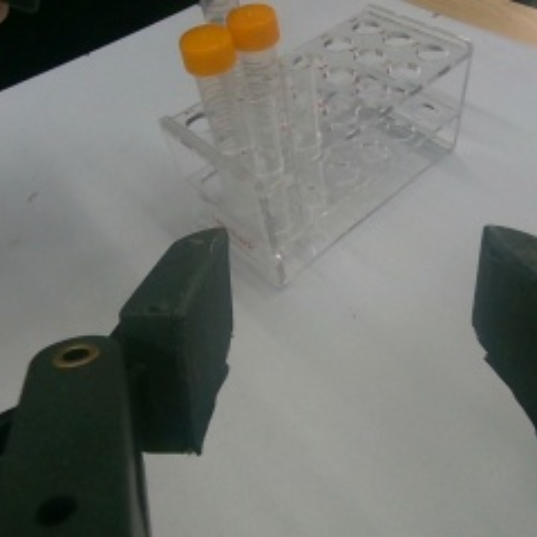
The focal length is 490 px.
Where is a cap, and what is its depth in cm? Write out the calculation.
Position in the image: (258, 27)
Endpoints: (229, 27), (278, 27)
Size in the image = 278 - 229 = 49 px
Physical size ≈ 2.0 cm
Distance = focal length * physical size / size in the image = 490 * 2.0 / 49 = 20.0 cm
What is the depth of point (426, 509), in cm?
19.0
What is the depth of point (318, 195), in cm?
24.4
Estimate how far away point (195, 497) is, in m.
0.199
